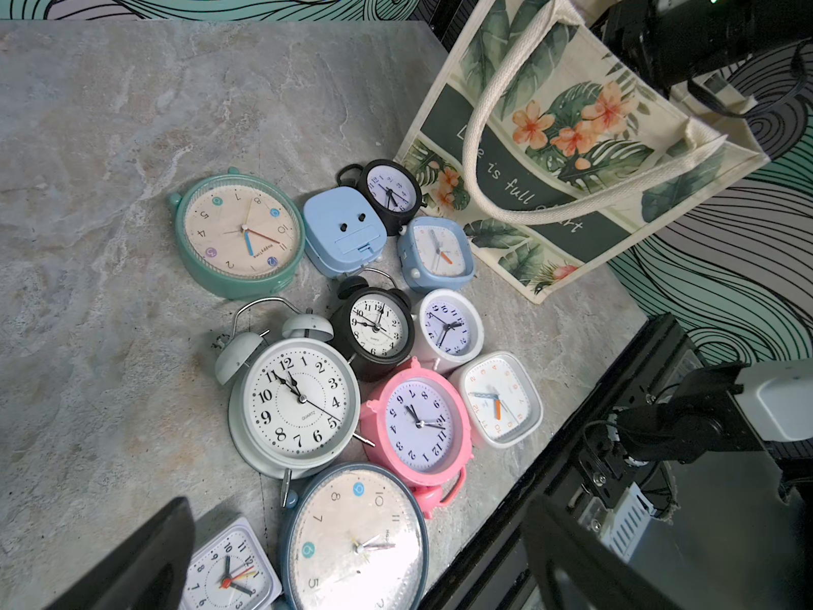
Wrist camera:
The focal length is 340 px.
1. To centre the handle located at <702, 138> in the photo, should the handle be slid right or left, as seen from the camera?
Left
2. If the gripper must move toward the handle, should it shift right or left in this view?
Right
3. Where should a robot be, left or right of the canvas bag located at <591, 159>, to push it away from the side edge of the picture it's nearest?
Right
